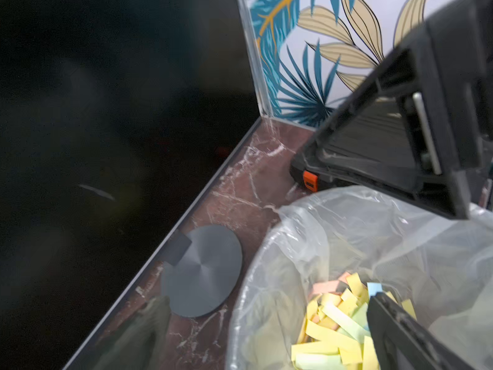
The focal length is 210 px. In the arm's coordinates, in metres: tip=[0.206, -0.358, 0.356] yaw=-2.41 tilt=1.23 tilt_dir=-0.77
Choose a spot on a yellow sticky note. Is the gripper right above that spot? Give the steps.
Yellow sticky note: pixel (316, 347)
Spot straight below the gripper: (304, 361)
Error right in the image: about 0.018 m
Error up in the image: about 0.014 m
Image right, in the arm's axes = (cos(yaw), sin(yaw)) = (cos(-2.41), sin(-2.41)) = (-0.744, -0.668)
Image up, in the arm's axes = (-sin(yaw), cos(yaw)) = (0.668, -0.744)
Move = error right * image right + error up * image up = 0.018 * (-0.744, -0.668) + 0.014 * (0.668, -0.744) = (-0.004, -0.022) m
Target = tip + move = (0.206, -0.358) + (-0.004, -0.022) = (0.202, -0.380) m
Length of the move = sqrt((-0.004)^2 + (-0.022)^2) = 0.022 m
Lined up (within 0.02 m)? 0.022 >= 0.02, so no
